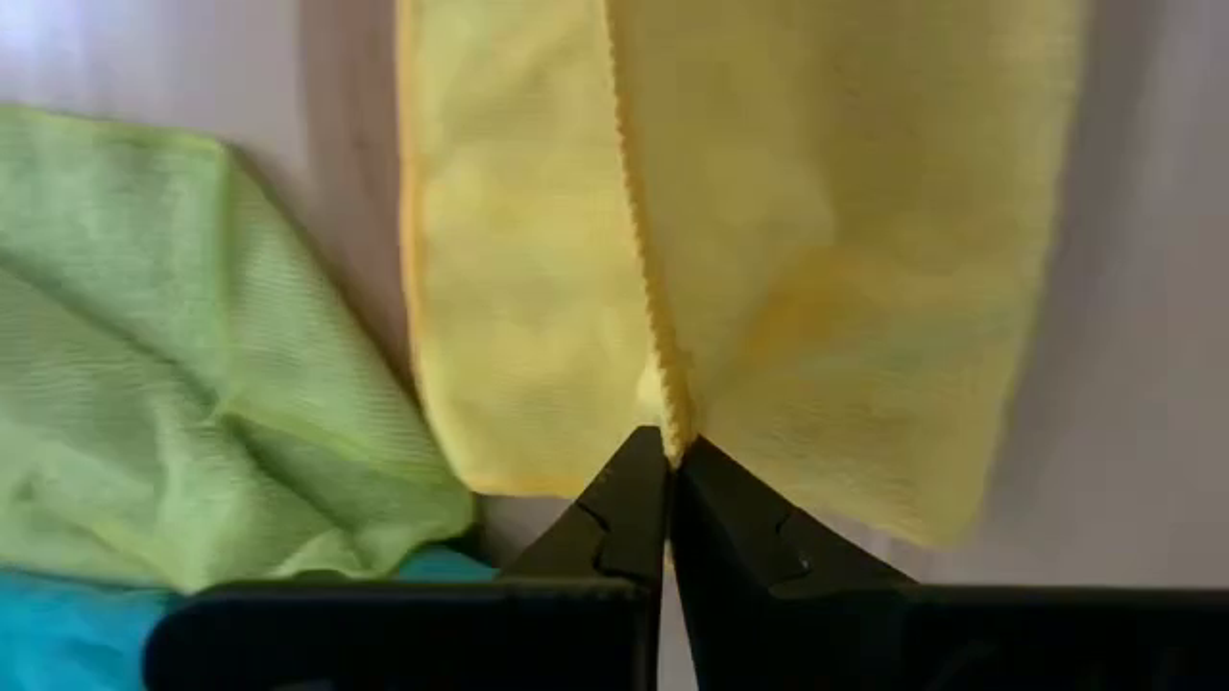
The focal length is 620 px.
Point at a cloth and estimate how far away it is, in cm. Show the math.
Position in the image: (732, 185)
Endpoints: (406, 271), (1041, 271)
Apparent size = 1041 - 406 = 635 px
True size: about 15.7 cm
Depth = focal length * true size / apparent size = 620 * 15.7 / 635 = 15.3 cm
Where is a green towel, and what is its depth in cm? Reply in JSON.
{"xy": [219, 453], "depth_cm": 19.2}
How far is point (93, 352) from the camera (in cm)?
19.0
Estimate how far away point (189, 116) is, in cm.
17.7
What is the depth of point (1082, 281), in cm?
14.6
